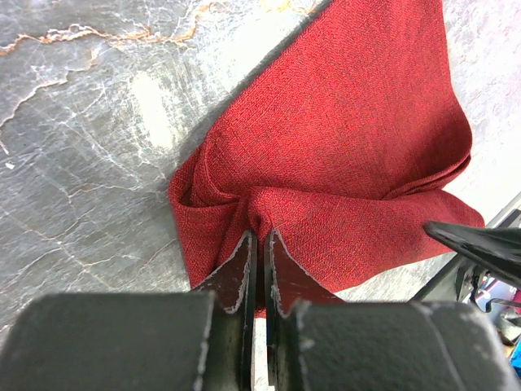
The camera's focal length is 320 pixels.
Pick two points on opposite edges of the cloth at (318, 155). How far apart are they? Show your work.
Actual span ≈ 12.6 cm
Edge pixels: (292, 42), (348, 287)
Apparent span = √((348 − 292)² + (287 − 42)²) = 251 px
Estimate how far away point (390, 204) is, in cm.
20.2
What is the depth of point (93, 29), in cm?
9.9
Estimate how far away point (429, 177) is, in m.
0.249
